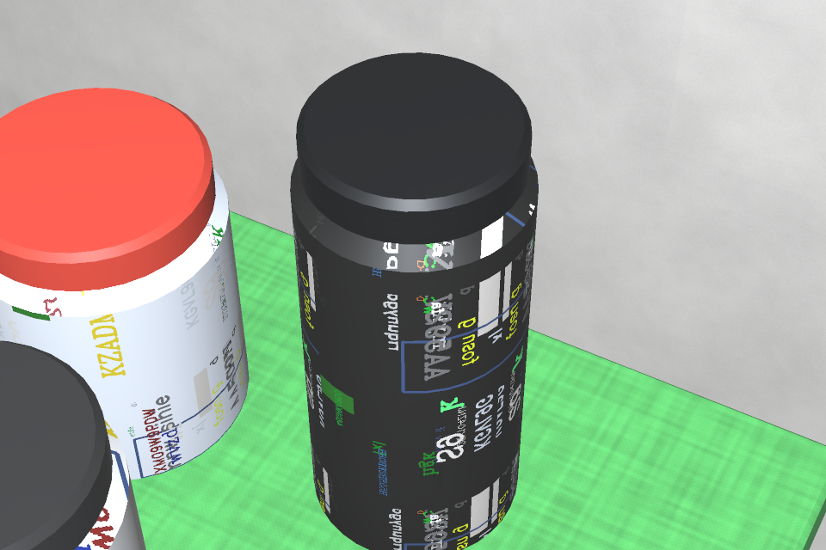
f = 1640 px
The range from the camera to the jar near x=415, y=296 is 399 millimetres.
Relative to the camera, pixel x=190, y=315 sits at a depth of 466 millimetres.
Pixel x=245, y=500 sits 504 millimetres from the camera.
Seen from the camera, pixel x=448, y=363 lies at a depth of 419 millimetres.
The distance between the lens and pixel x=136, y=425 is 484 millimetres.
